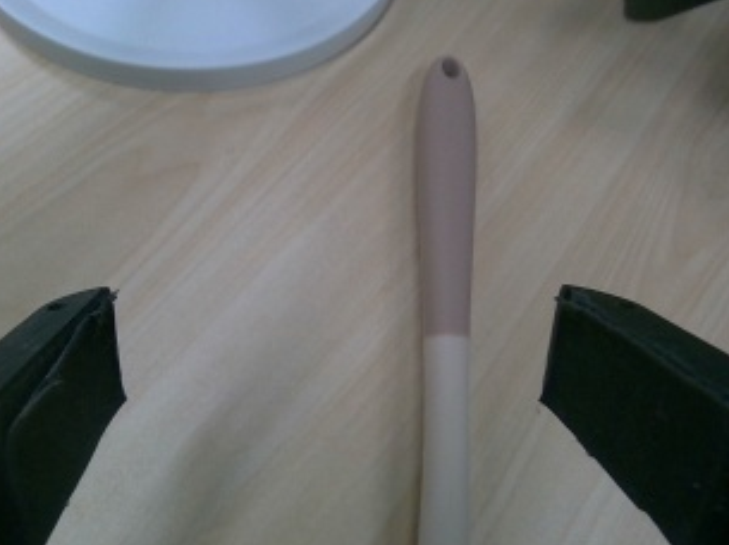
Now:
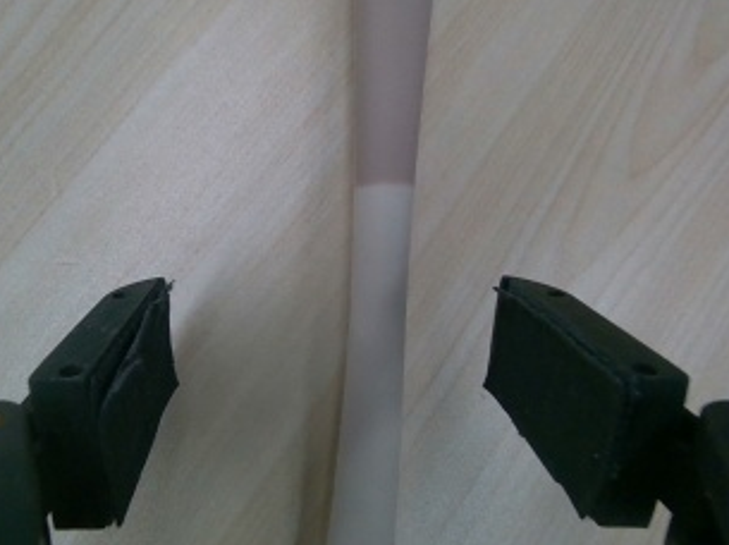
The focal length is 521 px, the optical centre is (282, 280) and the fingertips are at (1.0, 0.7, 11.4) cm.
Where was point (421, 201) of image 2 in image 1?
[476, 350]
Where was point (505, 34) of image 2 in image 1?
[528, 231]
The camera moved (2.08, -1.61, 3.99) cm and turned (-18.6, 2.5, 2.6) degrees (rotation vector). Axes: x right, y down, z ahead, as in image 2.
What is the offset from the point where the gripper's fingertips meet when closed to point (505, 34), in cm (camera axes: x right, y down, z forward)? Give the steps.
Match in image 1: (528, 231)
Lens distortion: small
Corrected for the turn = (528, 231) rotated by (18.6, -2.5, -2.6) degrees = (515, 39)
Disparity in x = 515 - 505 = 10 px
Pixels from centre = 515 - 282 = 233 px
Depth = (focal length * move right - pixels from centre * move ahead) / disparity = (521 * 2.08 - 233 * 3.99) / 10 = (1083.68 - 929.67) / 10 = 154.01 / 10 = 15.4 cm
Right of the camera = (x - centre x) * depth / focal length = (505 - 282) * 15.4 / 521 = 6.6 cm
Down from the camera = (y - centre y) * depth / focal length = (34 - 280) * 15.4 / 521 = -7.3 cm
Offset = (right, down, depth) - fingertips = (6.6, -7.3, 15.4) - (1.0, 0.7, 11.4) = (5.6, -8.0, 4.0) cm
Between the fingers? no
